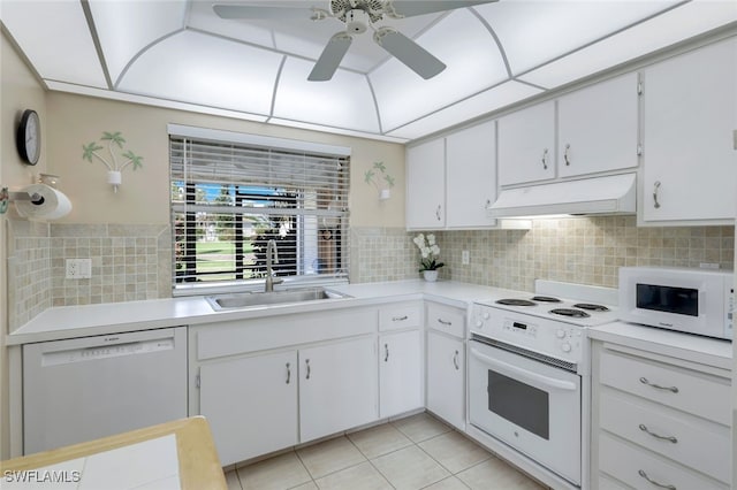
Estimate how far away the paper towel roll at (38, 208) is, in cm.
164.1
